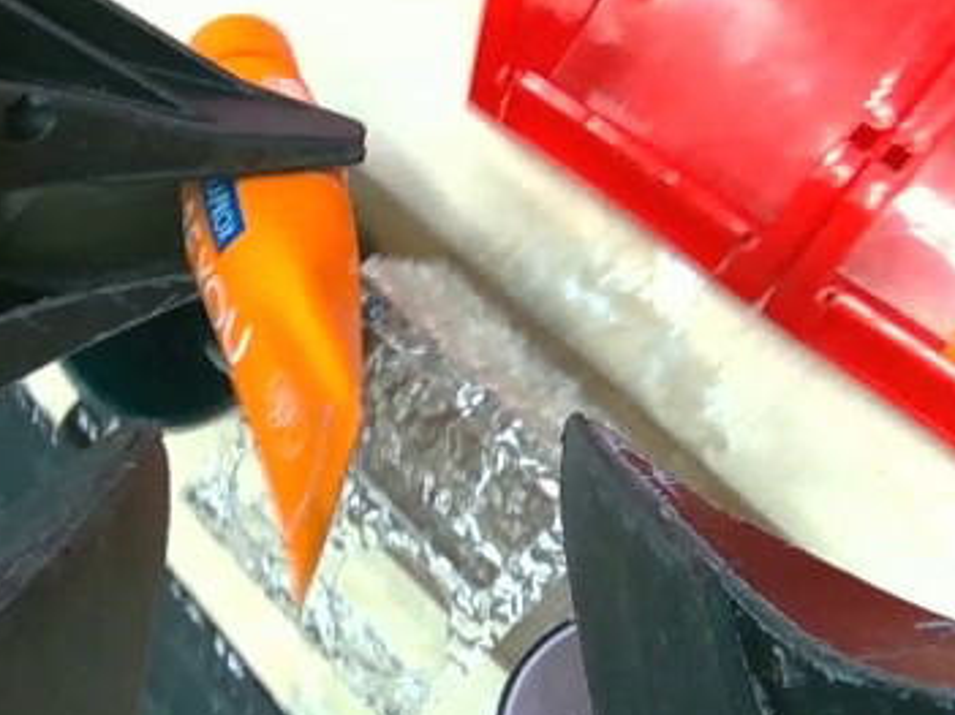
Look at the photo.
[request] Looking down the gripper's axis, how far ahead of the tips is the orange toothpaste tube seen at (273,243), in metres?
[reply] 0.050 metres
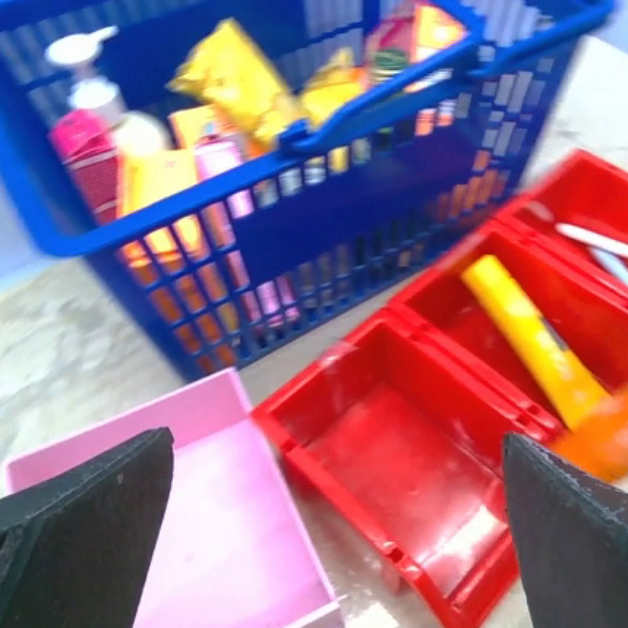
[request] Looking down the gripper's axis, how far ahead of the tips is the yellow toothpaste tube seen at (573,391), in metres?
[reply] 0.178 metres
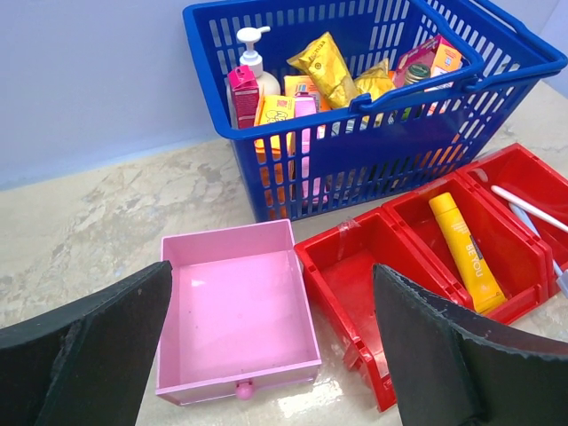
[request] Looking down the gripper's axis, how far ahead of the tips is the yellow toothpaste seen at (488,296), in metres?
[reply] 0.123 metres
